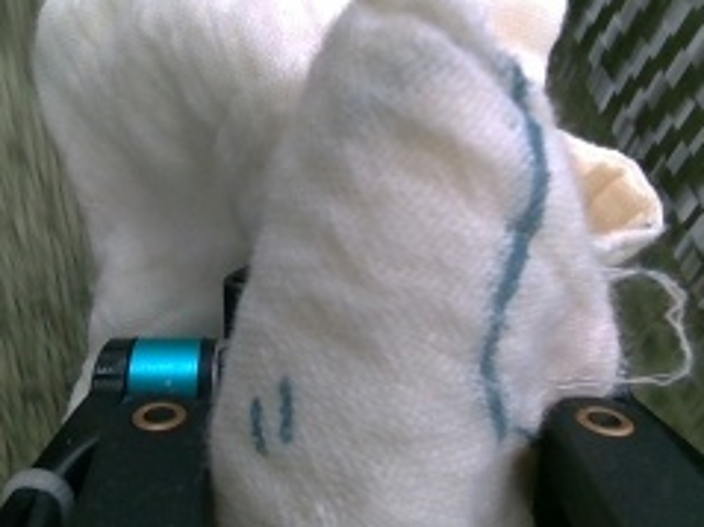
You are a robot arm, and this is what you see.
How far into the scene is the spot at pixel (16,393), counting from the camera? 6 in.
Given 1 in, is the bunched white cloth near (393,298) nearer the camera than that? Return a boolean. False
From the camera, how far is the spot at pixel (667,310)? 8 in.
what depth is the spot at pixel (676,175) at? 8 in.
